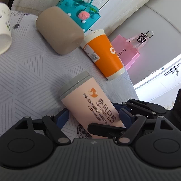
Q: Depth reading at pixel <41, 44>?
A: Roughly 19.4 centimetres.
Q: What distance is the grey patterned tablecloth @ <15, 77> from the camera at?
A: Estimated at 13.1 centimetres.
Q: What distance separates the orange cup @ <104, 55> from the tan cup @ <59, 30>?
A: Estimated: 13.1 centimetres.
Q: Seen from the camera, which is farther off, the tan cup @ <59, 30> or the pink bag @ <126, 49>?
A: The pink bag is deeper.
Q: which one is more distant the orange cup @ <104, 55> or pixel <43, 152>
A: Looks like the orange cup @ <104, 55>.
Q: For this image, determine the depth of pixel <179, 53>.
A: It's 54.7 centimetres away.
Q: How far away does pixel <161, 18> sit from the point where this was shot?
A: 62.2 centimetres or so.
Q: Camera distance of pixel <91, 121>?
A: Estimated at 14.2 centimetres.
